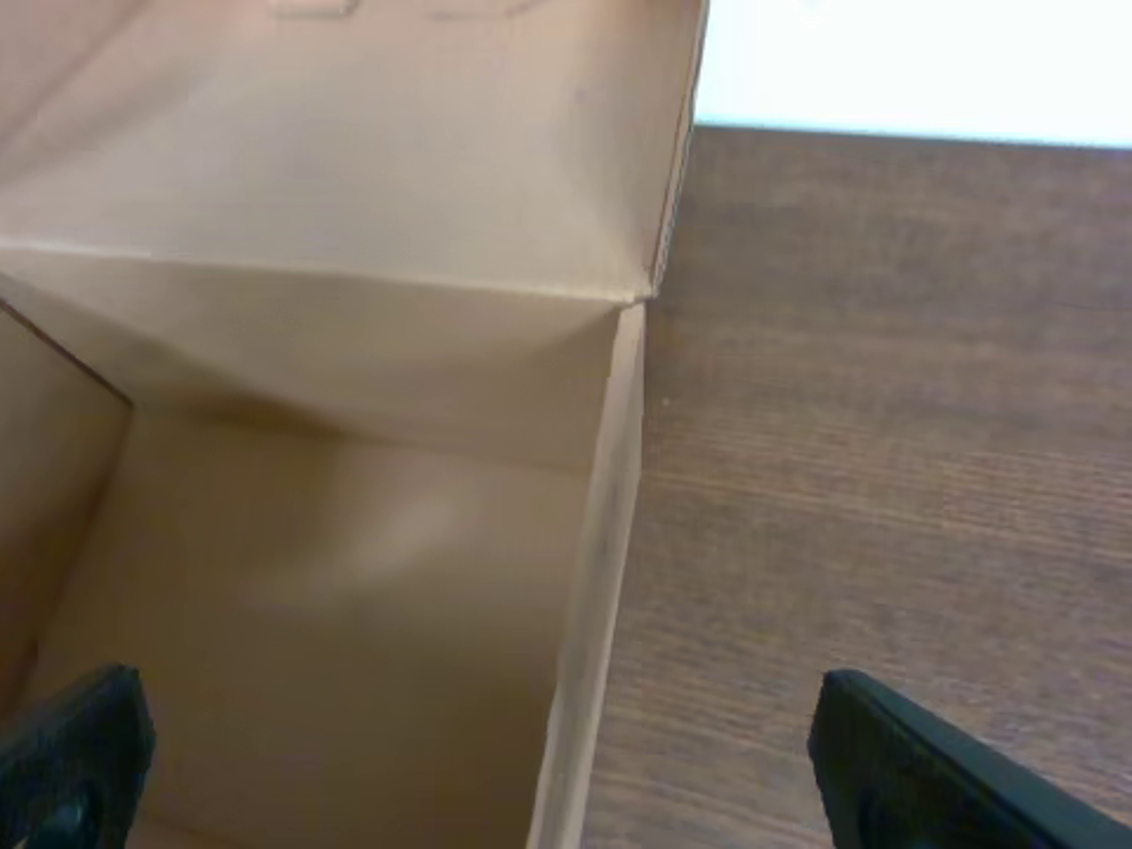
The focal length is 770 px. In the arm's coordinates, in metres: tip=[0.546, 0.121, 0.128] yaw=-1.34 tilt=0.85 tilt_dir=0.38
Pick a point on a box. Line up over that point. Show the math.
Box: at (211, 444)
Where the gripper would land: (564, 734)
Offset right in the picture ≈ -0.123 m
Offset up in the picture ≈ 0.096 m
Picture right, in the arm's axes = (cos(yaw), sin(yaw)) = (cos(-1.34), sin(-1.34)) = (0.229, -0.973)
Picture up, in the arm's axes = (-sin(yaw), cos(yaw)) = (0.973, 0.229)
Move = offset right × picture right + offset up × picture up = -0.123 × (0.229, -0.973) + 0.096 × (0.973, 0.229) = (0.065, 0.142) m
Goal = tip + move = (0.546, 0.121) + (0.065, 0.142) = (0.611, 0.263) m
Length of the move = √(0.065² + 0.142²) = 0.156 m
Lined up before the move (within 0.02 m)? 0.156 ≥ 0.02, so no
